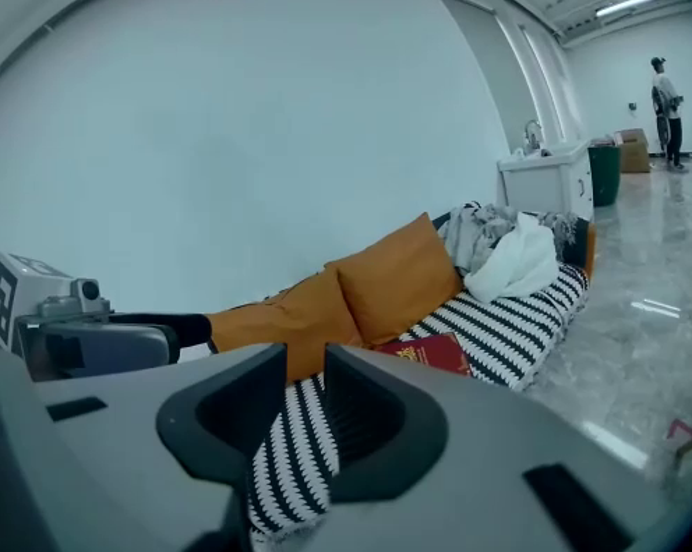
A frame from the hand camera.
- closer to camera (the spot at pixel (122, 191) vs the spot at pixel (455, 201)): the spot at pixel (122, 191)
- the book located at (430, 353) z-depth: 25.0 inches
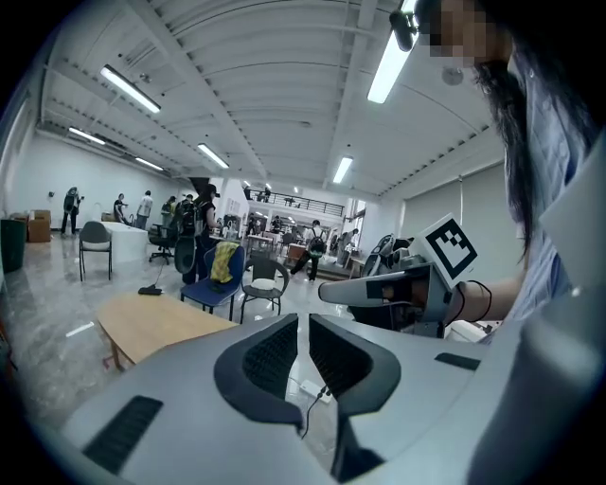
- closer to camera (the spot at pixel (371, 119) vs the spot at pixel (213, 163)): the spot at pixel (371, 119)
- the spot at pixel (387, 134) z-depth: 67.0 inches
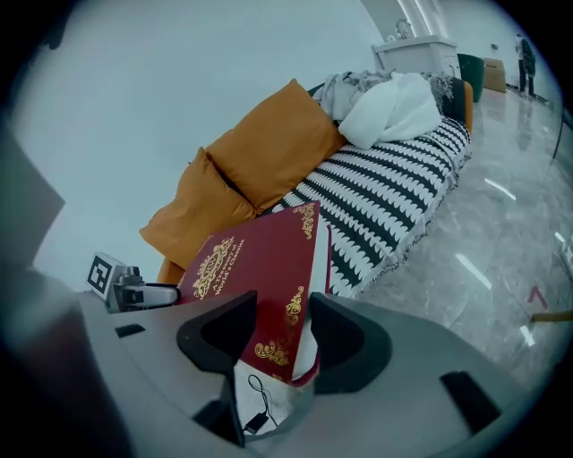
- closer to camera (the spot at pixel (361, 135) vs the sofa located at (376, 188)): the sofa located at (376, 188)
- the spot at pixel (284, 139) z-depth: 18.1 inches
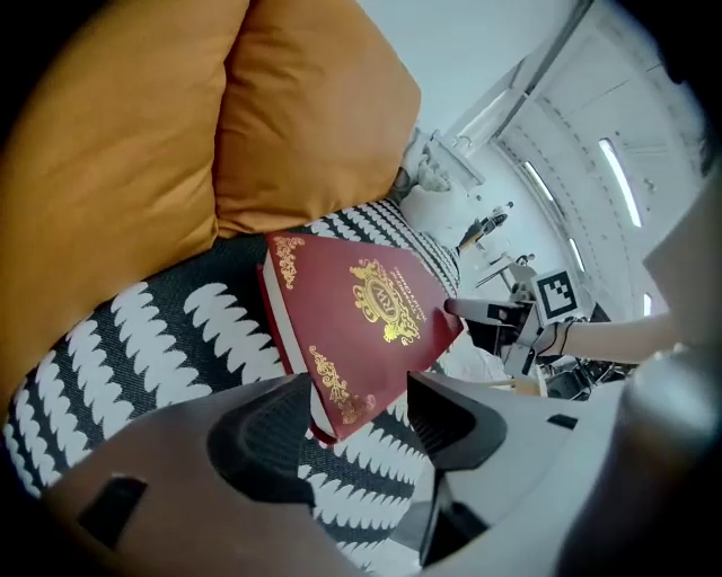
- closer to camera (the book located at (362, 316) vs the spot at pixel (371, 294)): the book located at (362, 316)
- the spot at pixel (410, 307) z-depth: 7.9 inches
